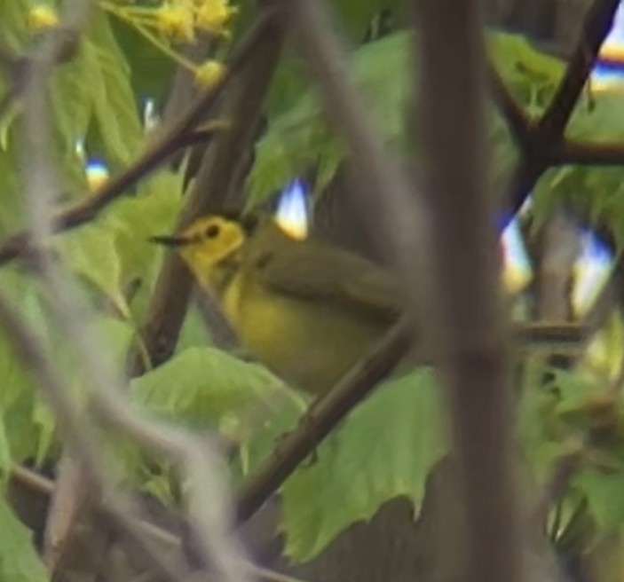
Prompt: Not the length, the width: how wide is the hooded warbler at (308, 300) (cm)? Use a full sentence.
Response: The real width of the hooded warbler at (308, 300) is roughly 4.1 centimeters.

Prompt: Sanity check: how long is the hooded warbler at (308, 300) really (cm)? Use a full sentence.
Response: From one end to the other, the hooded warbler at (308, 300) is roughly 12.8 centimeters.

